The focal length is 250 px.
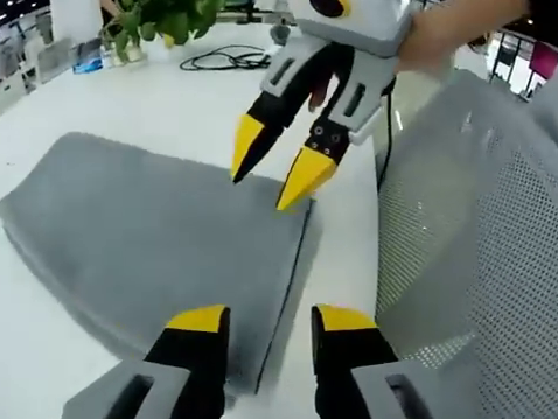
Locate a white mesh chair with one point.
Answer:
(501, 238)

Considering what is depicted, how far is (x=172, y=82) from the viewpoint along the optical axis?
0.446 meters

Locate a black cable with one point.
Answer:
(227, 57)

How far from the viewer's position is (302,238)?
0.209 m

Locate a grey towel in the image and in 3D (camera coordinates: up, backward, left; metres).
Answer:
[151,227], at (-0.017, -0.201, 0.114)

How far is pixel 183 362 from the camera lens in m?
0.064

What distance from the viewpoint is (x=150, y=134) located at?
0.301 metres

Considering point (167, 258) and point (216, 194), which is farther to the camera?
point (216, 194)

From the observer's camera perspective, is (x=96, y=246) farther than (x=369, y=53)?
Yes

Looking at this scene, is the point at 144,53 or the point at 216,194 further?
the point at 144,53

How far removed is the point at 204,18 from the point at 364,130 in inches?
23.24

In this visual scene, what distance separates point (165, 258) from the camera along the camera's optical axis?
18.2 centimetres

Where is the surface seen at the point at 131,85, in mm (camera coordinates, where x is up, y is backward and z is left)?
(276, -438, 339)

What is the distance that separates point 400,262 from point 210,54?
0.726m

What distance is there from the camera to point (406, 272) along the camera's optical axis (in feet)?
0.552

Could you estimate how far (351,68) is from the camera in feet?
0.474

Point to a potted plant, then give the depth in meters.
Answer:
(168,5), 0.415 meters

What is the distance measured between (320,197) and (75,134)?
405 mm

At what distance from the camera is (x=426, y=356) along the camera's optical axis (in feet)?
0.382

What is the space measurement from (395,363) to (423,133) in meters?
0.250

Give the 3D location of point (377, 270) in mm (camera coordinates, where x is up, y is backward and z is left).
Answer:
(-52, -192, -82)
